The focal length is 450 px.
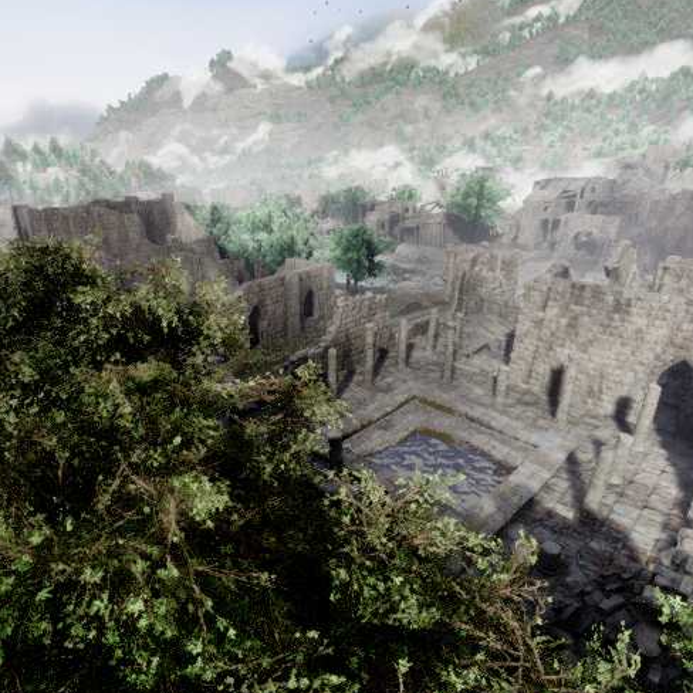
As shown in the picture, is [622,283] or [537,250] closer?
[622,283]

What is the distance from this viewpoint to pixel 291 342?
136 ft

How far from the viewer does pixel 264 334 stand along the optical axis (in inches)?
1612

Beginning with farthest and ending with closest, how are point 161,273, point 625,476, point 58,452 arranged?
point 625,476 → point 161,273 → point 58,452

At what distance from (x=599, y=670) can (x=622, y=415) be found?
80.7 feet

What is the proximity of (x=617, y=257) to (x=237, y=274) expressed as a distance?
3786cm

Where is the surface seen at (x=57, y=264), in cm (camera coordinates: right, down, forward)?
(-806, -228, 1213)

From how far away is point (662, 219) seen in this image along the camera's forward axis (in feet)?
213

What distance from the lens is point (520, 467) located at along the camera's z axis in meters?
20.9

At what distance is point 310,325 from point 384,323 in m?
13.4

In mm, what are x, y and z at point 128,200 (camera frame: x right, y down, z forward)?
(-27882, -18533, 56817)

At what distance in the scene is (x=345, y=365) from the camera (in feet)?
103

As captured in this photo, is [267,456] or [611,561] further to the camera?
[611,561]

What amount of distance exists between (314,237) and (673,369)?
1557 inches

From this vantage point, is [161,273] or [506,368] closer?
[161,273]

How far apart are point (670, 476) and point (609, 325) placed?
797 cm

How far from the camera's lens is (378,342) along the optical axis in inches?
1319

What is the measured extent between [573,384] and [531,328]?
452cm

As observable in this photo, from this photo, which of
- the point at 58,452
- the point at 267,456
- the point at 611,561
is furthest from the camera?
the point at 611,561

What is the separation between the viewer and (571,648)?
12752 millimetres

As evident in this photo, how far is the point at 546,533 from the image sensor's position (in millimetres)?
17665

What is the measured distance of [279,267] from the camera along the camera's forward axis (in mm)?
49379

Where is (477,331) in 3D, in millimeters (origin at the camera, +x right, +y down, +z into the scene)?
(10497, -1137, 38034)
